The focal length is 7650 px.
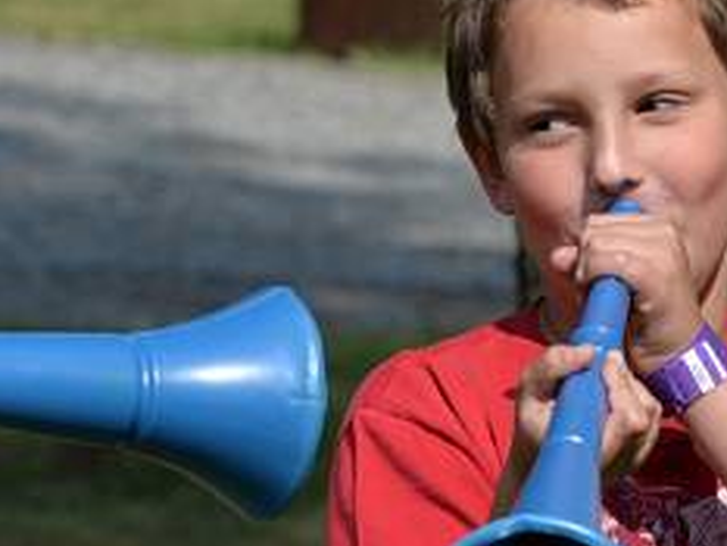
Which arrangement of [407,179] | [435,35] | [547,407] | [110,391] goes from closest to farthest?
[547,407] < [110,391] < [407,179] < [435,35]

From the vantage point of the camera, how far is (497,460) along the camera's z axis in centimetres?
503

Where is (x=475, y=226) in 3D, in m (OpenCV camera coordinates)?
(0.30, -0.13, 20.62)

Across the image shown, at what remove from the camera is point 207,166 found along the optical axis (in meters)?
22.6

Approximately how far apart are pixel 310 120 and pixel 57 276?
6384mm

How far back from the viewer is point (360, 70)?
89.4 feet

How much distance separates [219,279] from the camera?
18538 mm

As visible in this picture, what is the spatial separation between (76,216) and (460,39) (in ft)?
50.5

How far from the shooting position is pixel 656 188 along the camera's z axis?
195 inches

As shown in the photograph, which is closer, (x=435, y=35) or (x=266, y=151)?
(x=266, y=151)

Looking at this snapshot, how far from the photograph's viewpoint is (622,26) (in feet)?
16.5

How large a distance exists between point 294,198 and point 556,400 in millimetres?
17042

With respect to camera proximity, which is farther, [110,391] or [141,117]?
[141,117]

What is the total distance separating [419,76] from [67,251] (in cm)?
762

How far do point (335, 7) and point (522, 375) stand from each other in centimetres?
2311

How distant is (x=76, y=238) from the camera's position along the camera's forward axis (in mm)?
19796

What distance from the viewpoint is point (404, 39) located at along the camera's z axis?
2802 cm

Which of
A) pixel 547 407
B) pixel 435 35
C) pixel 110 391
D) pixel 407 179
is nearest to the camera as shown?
pixel 547 407

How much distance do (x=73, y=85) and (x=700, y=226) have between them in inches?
833

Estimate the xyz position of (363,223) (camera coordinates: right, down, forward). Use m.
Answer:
(0.00, -0.13, 20.60)

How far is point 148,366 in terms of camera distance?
5.60 metres

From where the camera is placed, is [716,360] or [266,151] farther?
[266,151]

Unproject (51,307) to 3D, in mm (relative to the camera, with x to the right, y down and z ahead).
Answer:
(-708, 78, 17420)
